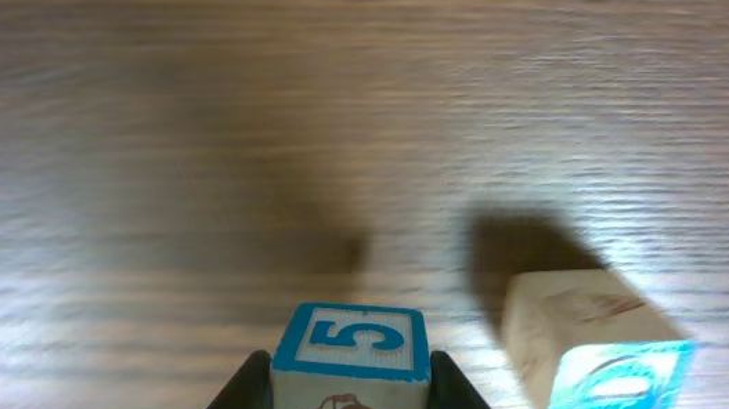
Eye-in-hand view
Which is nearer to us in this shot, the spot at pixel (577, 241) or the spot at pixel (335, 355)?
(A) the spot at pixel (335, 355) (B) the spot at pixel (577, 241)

A

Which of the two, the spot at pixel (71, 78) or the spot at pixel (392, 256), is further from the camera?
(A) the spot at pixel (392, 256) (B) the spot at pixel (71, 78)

A

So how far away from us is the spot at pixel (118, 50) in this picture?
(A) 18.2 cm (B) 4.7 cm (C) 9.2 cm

C

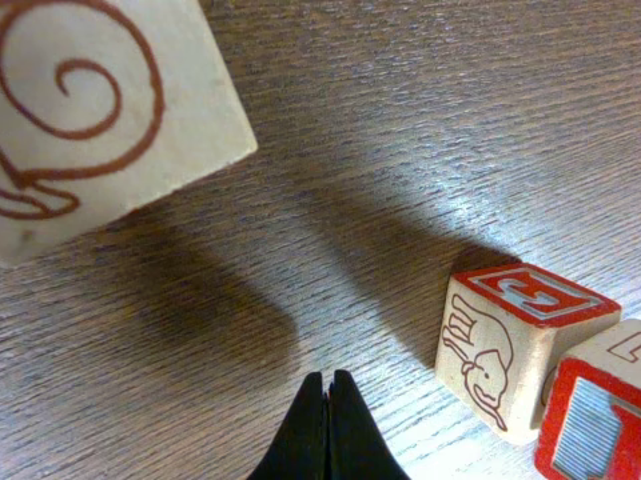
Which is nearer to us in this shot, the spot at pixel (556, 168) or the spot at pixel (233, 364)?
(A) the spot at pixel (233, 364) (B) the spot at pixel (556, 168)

A

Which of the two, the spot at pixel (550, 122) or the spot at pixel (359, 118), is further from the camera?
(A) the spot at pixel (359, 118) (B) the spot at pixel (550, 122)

B

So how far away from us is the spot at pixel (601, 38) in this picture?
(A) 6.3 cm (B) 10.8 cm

B

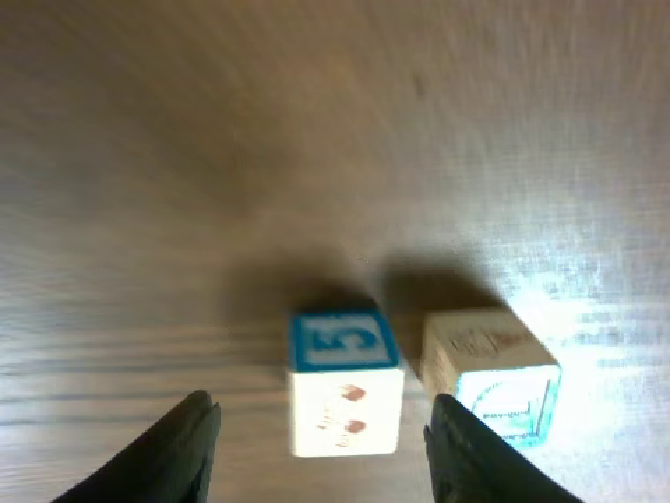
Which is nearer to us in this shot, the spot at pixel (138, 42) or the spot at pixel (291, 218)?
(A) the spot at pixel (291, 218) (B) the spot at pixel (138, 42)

B

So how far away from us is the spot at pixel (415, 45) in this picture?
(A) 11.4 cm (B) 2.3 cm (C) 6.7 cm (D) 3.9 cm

A

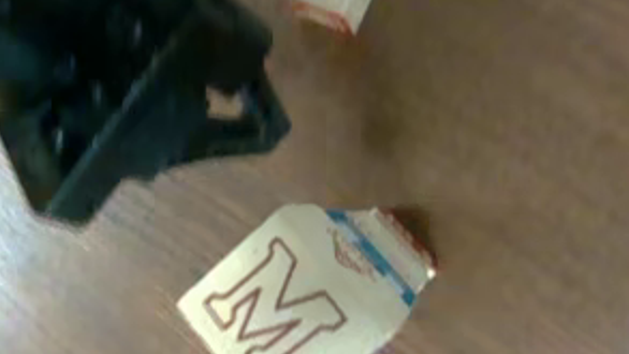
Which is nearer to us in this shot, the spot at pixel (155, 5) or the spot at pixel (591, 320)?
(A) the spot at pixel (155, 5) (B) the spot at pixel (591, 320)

A

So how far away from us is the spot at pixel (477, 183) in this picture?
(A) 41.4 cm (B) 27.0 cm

B

